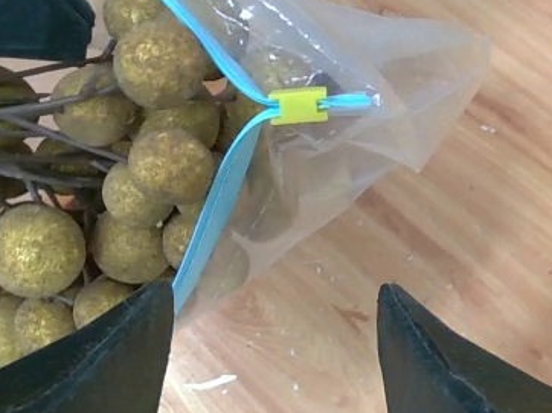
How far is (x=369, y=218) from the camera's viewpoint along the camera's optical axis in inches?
14.99

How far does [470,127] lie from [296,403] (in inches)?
8.18

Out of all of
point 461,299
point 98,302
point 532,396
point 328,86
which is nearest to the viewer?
point 532,396

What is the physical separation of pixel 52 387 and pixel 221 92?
0.128 m

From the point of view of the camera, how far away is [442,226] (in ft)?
1.217

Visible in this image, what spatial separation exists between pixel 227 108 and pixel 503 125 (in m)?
0.245

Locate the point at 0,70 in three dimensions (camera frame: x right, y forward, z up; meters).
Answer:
(-0.088, 0.193, 0.043)

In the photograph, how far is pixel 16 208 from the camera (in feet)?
0.608

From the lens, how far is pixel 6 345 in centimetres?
19.8

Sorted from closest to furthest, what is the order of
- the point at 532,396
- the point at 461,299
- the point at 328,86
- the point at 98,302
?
the point at 532,396 < the point at 328,86 < the point at 98,302 < the point at 461,299

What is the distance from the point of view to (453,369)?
0.089m

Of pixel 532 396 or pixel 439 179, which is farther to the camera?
pixel 439 179

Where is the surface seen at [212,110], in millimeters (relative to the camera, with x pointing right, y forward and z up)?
(-20, 192, 31)

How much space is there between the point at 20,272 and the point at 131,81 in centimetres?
6.6

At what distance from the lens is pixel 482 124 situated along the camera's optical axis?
1.247 feet

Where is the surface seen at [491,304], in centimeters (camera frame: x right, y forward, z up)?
(13.2, 35.5, -6.0)

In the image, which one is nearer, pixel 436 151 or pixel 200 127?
pixel 200 127

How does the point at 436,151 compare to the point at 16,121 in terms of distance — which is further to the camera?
the point at 436,151

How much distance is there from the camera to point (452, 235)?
36.9 centimetres

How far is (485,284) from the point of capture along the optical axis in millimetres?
358

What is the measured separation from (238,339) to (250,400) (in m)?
0.039

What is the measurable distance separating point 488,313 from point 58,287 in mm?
262

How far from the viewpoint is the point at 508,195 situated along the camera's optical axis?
1.205 ft
